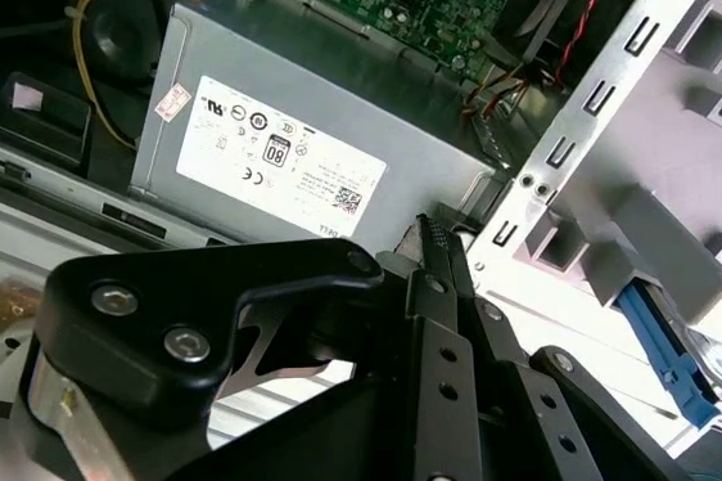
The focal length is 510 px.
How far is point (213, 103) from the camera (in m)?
0.19
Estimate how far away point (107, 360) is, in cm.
6.9
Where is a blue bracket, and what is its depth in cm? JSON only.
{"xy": [673, 368], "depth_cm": 29.3}
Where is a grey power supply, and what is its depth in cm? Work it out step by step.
Pixel: (290, 130)
Edge pixels: (154, 91), (493, 173)
Apparent size = √((493 − 154)² + (173 − 91)²) = 349 px
Actual size ≈ 13.5 cm
Depth = focal length × actual size / apparent size = 510 × 13.5 / 349 = 19.7 cm
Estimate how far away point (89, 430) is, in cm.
7.1
